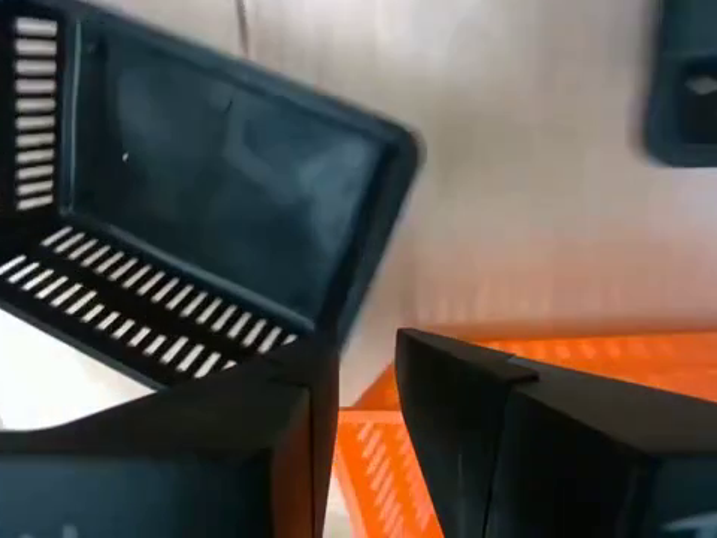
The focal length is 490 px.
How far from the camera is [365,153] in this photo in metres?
0.161

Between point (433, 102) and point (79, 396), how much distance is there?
22.6 cm

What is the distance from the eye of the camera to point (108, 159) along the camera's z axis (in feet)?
0.594

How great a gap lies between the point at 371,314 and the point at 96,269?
0.113m

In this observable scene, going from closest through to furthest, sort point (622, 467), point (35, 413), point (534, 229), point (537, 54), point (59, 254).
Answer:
point (622, 467) < point (537, 54) < point (534, 229) < point (59, 254) < point (35, 413)

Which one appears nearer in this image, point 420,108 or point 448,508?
point 448,508

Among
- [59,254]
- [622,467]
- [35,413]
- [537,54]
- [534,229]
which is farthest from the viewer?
[35,413]

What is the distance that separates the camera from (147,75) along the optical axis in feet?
0.537

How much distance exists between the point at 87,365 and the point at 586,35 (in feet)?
0.808

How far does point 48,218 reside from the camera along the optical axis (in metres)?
0.190

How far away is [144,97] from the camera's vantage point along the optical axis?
0.550 feet

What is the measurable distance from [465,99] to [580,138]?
0.035 m

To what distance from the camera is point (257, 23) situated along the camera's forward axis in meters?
0.150

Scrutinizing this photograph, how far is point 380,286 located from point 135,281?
99 millimetres

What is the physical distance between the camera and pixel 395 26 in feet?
0.470

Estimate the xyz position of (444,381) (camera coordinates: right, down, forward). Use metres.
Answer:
(0.014, 0.018, 0.079)

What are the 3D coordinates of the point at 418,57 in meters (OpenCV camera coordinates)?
(0.018, -0.062, 0.145)

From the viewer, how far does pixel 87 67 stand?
0.168 m

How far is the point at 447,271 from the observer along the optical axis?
171 mm

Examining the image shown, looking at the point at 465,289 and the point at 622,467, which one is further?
the point at 465,289

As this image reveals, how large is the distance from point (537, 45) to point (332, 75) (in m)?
0.059

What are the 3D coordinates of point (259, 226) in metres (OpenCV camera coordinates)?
(-0.038, -0.016, 0.180)

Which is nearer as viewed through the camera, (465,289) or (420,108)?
(420,108)
